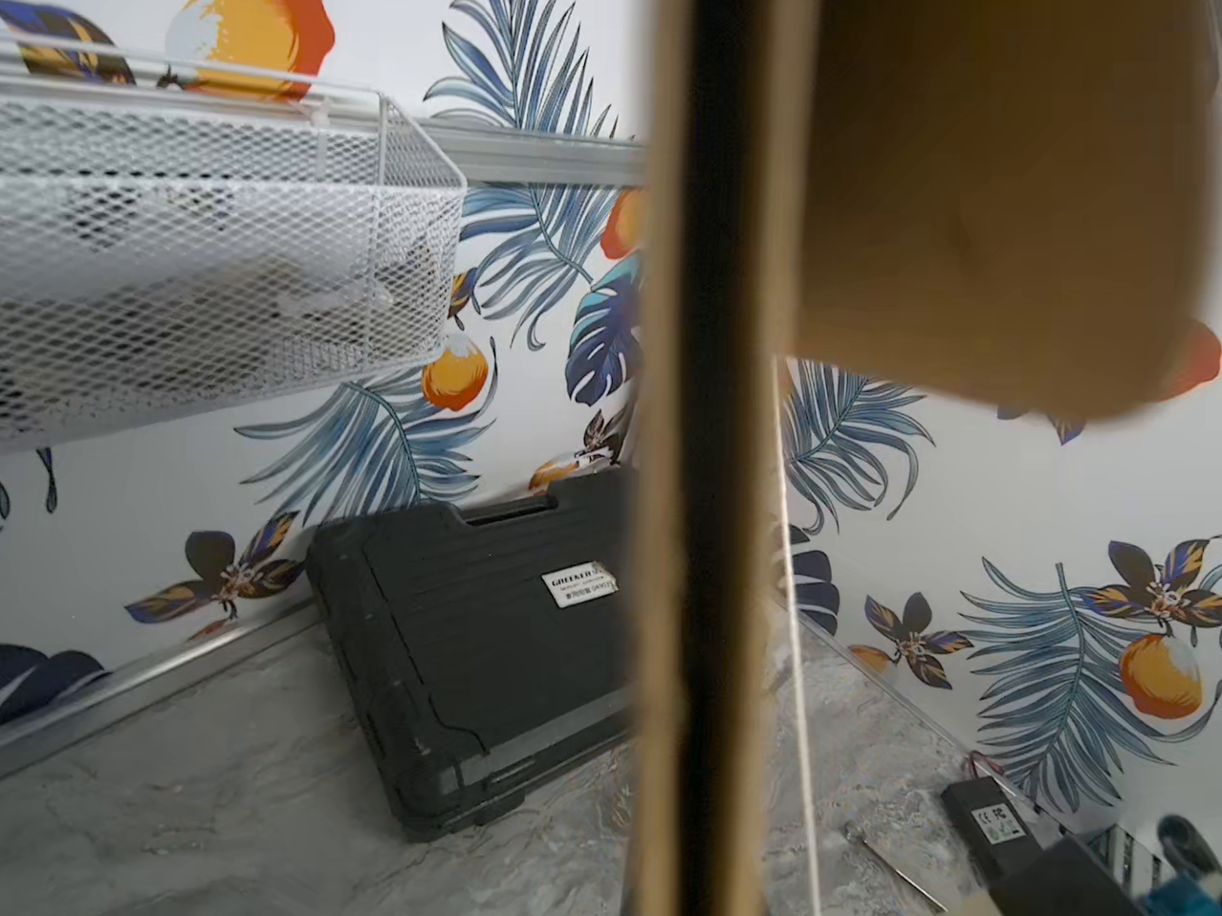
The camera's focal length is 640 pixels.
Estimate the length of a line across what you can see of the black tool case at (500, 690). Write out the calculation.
Actual span ≈ 26.5 cm
Edges: (464, 510), (522, 799)
Span in the image = √((522 - 464)² + (799 - 510)²) = 295 px
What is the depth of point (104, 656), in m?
0.483
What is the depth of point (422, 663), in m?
0.503
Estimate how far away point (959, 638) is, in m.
0.778
